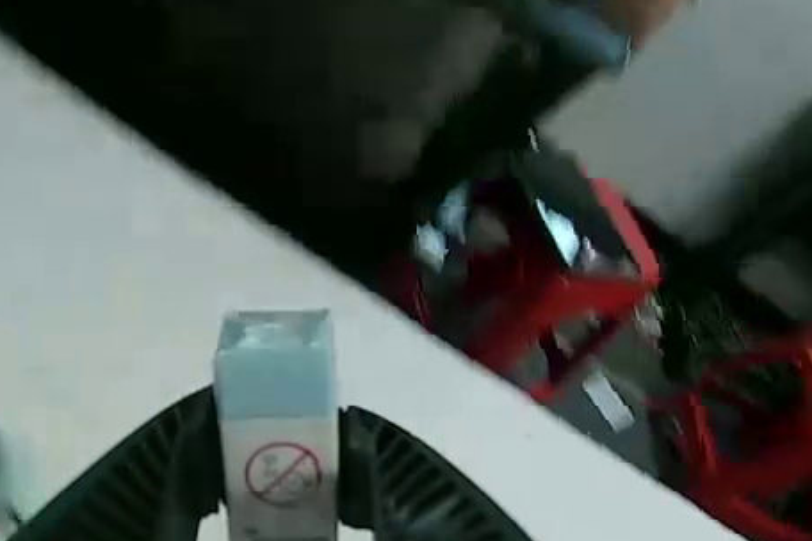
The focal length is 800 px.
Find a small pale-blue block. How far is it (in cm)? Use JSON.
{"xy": [276, 479], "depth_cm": 12.6}
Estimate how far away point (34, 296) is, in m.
0.418
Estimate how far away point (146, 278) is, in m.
0.458
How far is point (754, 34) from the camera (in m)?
1.883
